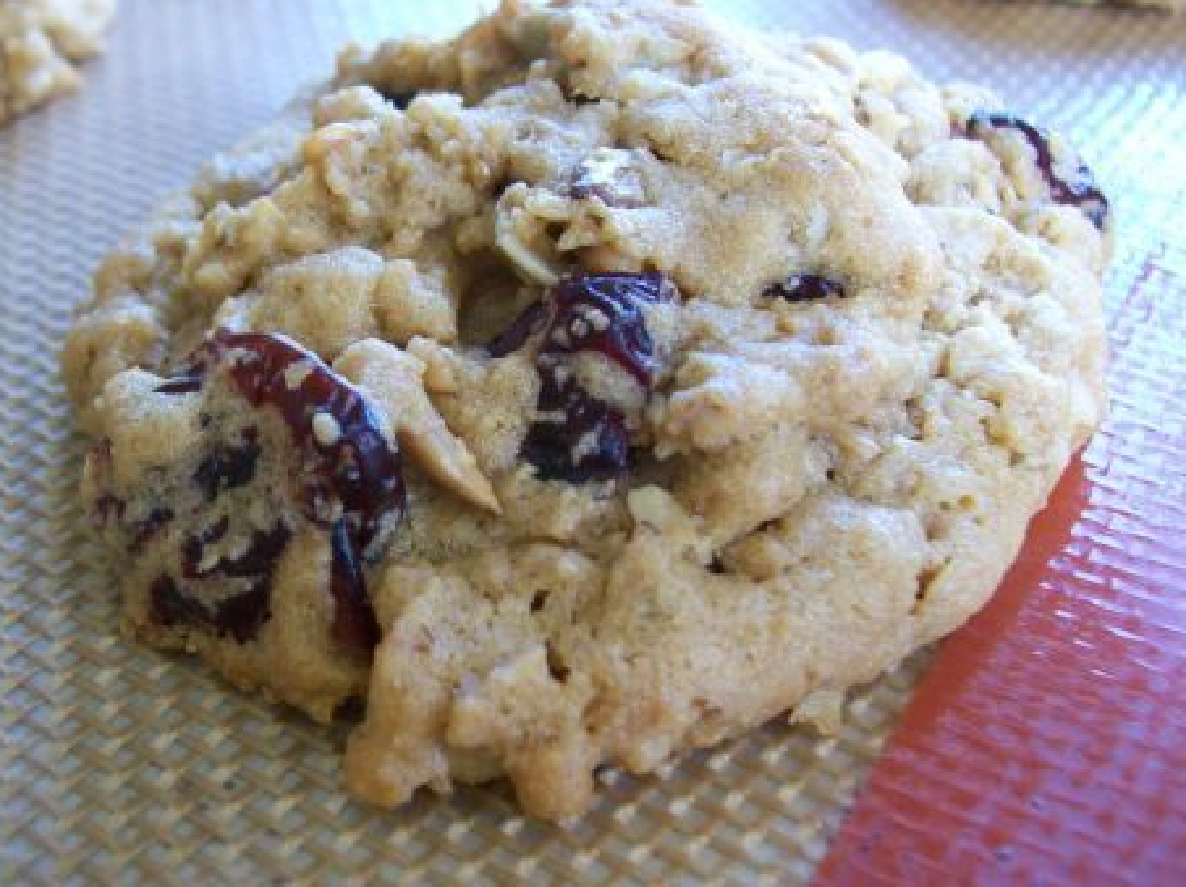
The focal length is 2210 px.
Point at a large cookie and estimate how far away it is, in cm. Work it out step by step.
Location: (590, 383)
Opposite edges: (87, 493), (1093, 281)
Size in pixels = sqrt((1093 - 87)^2 + (493 - 281)^2) = 1028 px
Real size ≈ 7.2 cm
Distance = focal length * real size / size in pixels = 2210 * 7.2 / 1028 = 15.5 cm
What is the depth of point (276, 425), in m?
0.15
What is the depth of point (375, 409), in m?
0.15
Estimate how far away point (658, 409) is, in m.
0.15
